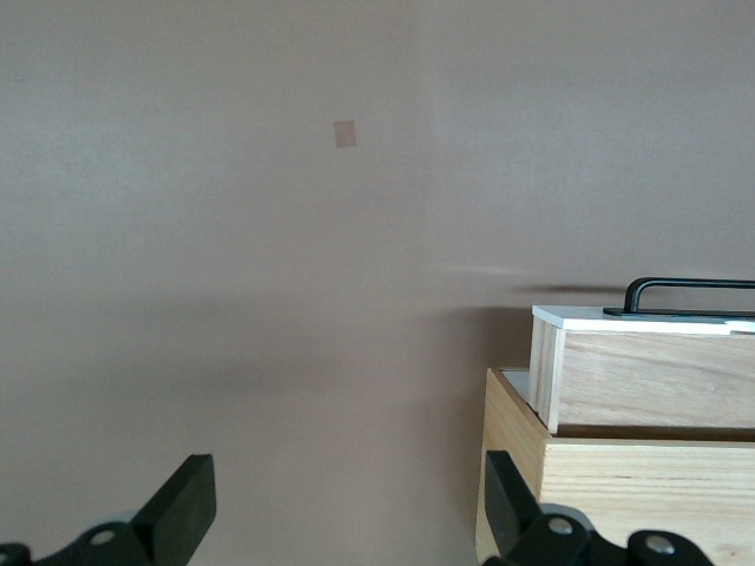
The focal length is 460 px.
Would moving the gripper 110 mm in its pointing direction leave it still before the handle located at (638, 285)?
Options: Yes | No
Yes
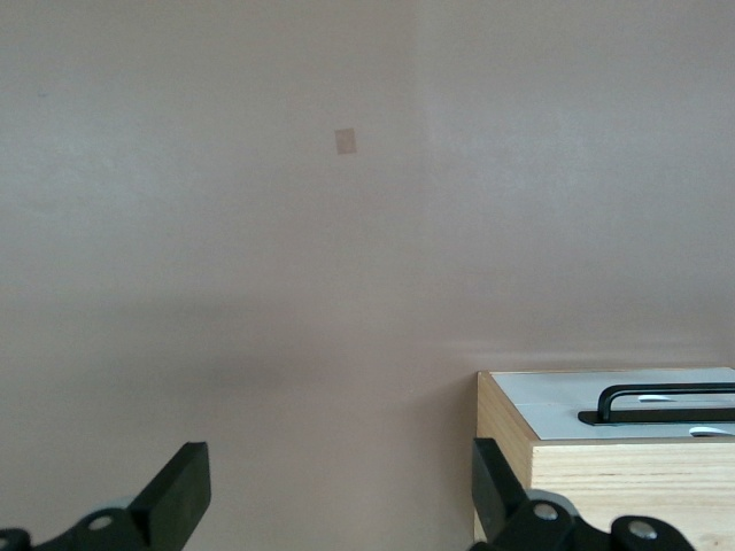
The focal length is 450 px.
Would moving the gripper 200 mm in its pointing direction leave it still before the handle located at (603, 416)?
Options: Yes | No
Yes
